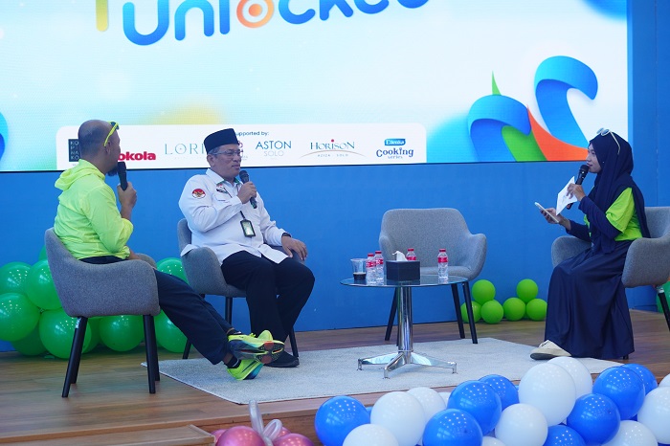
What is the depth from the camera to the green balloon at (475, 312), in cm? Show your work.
Edge pixels: (474, 301), (475, 322)
Physical size across the view ≈ 14.9 cm
Apparent size = √((475 - 474)² + (322 - 301)²) = 21 px
Focal length ≈ 1390 px
Depth = focal length × physical size / apparent size = 1390 × 14.9 / 21 = 986.2 cm
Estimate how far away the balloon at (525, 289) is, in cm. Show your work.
Edge pixels: (527, 278), (527, 303)
Physical size across the view ≈ 16.9 cm
Apparent size = 303 - 278 = 25 px
Depth = focal length × physical size / apparent size = 1390 × 16.9 / 25 = 939.6 cm
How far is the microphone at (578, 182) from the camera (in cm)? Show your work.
Edge pixels: (586, 164), (568, 208)
Physical size across the view ≈ 27.1 cm
Apparent size = √((586 - 568)² + (208 - 164)²) = 48 px
Depth = focal length × physical size / apparent size = 1390 × 27.1 / 48 = 784.8 cm
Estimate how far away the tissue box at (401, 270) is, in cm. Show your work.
Edge pixels: (385, 271), (420, 271)
Physical size across the view ≈ 17.7 cm
Apparent size = 420 - 385 = 35 px
Depth = focal length × physical size / apparent size = 1390 × 17.7 / 35 = 702.9 cm
